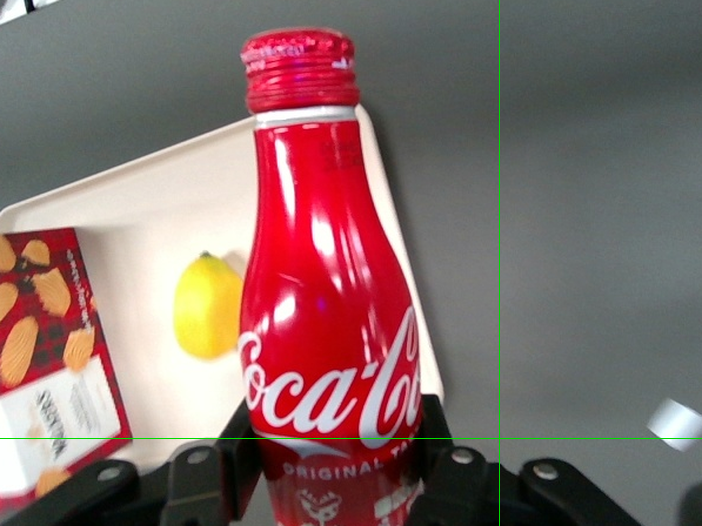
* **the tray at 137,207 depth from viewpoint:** 0.401 m.
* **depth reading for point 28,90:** 0.414 m.
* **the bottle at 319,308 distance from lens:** 0.107 m.
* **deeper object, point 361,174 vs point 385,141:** Point 385,141.
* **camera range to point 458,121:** 0.328 m.
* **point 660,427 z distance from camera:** 0.321 m.
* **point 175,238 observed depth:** 0.396 m.
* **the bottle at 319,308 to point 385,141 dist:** 0.260 m.
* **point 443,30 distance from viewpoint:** 0.323 m.
